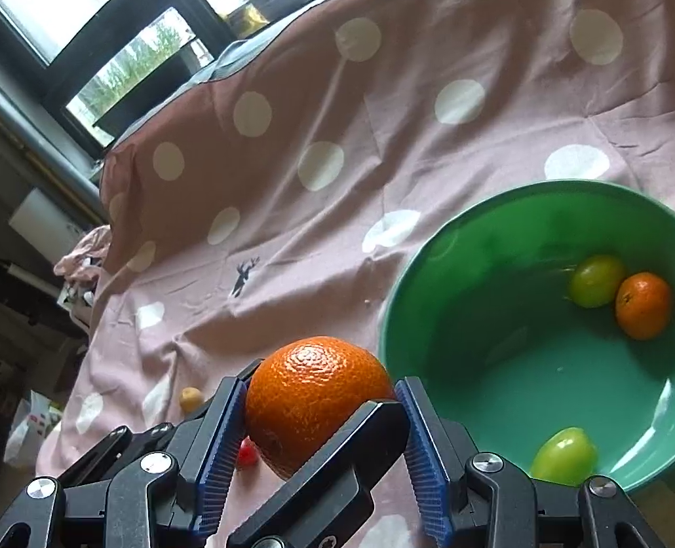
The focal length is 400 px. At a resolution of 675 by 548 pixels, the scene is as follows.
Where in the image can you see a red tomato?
(248, 453)

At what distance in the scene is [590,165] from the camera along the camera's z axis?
0.315 meters

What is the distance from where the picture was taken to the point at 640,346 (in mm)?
205

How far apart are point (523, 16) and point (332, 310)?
1.401 feet

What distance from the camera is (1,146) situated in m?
0.925

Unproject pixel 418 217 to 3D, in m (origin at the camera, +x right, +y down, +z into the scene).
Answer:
(0.081, -0.056, 0.395)

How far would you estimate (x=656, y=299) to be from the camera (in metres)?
0.188

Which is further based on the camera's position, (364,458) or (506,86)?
(506,86)

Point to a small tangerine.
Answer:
(645, 305)

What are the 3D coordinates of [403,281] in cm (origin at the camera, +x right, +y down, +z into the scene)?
(4.1, 0.4, 24.9)

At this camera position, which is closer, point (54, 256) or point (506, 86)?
point (506, 86)

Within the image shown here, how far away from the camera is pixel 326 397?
0.326ft

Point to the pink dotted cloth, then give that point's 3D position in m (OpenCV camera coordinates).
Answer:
(324, 109), at (-0.017, -0.225, 0.519)

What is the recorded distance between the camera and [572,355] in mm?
233

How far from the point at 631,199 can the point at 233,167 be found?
1.816 ft

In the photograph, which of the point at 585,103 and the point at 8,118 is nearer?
the point at 585,103

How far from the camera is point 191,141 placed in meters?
0.616

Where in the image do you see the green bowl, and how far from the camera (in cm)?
[455, 239], 26.5 cm

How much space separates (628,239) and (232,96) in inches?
21.93

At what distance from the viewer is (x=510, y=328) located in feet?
0.875

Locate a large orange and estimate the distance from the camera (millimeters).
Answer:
[317, 397], 99 millimeters

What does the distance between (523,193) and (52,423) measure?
121.3cm
